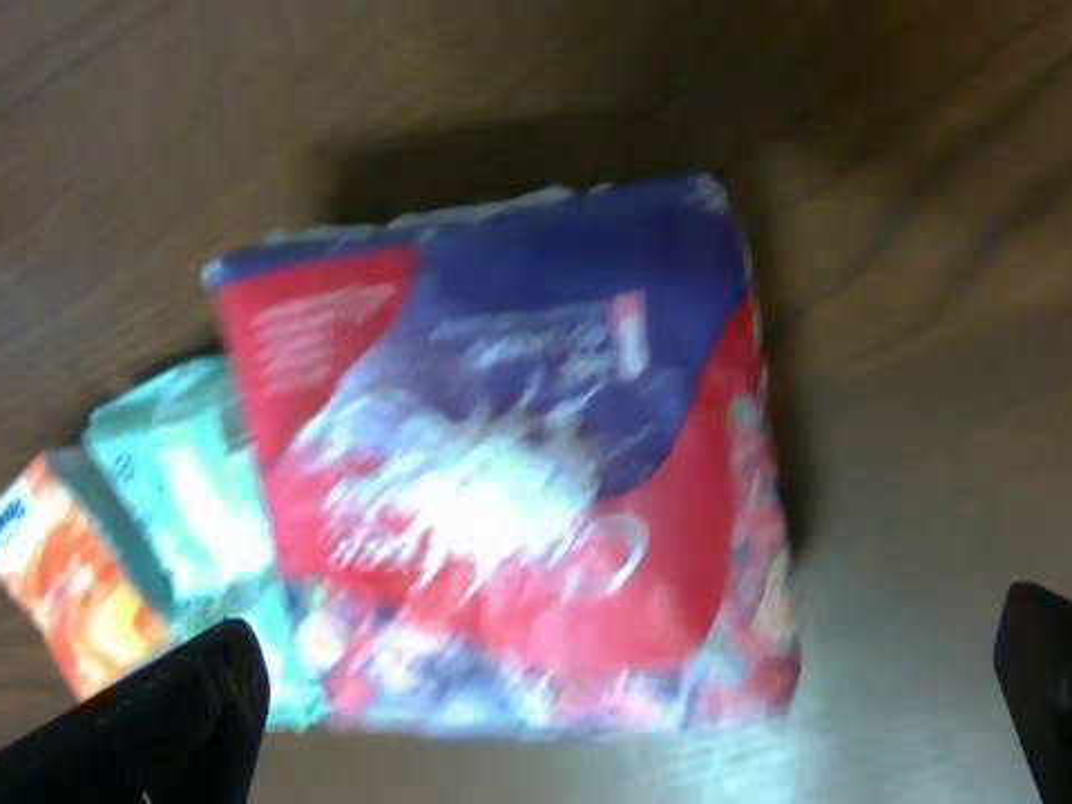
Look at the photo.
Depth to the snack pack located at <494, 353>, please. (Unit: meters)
0.154 m
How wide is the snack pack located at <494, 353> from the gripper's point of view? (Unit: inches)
4.6 in
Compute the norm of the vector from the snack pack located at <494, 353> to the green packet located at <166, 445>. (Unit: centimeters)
13.0 cm
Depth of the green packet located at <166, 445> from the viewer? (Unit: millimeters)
218 mm
